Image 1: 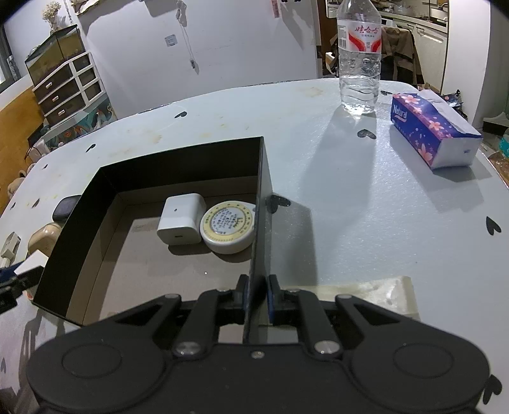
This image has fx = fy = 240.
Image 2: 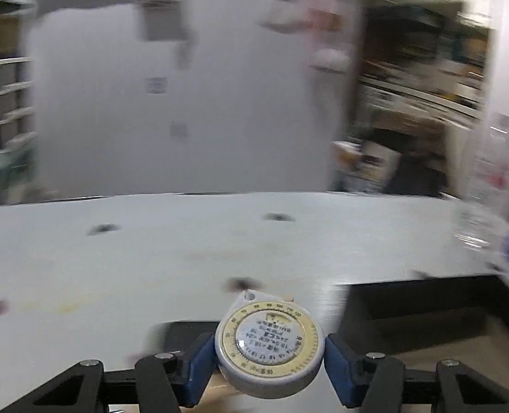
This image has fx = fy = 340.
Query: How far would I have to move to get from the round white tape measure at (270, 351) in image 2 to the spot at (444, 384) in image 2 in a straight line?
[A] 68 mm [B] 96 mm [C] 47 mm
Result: [A] 68 mm
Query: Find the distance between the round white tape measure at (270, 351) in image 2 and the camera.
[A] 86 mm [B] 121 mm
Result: [B] 121 mm
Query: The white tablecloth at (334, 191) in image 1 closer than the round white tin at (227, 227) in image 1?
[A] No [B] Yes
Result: [A] No
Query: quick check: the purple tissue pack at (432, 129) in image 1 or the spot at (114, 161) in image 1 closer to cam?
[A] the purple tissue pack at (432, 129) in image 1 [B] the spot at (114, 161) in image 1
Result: [A] the purple tissue pack at (432, 129) in image 1
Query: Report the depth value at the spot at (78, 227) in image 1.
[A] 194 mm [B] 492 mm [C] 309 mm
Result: [A] 194 mm
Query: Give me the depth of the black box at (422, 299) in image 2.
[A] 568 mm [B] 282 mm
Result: [B] 282 mm
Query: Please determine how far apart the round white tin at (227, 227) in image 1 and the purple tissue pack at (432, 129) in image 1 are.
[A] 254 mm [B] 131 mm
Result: [A] 254 mm
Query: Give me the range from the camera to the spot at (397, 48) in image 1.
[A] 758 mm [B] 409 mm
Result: [A] 758 mm
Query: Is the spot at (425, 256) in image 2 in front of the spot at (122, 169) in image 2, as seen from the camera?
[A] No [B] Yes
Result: [B] Yes
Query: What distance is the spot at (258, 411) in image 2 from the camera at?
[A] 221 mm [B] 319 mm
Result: [A] 221 mm
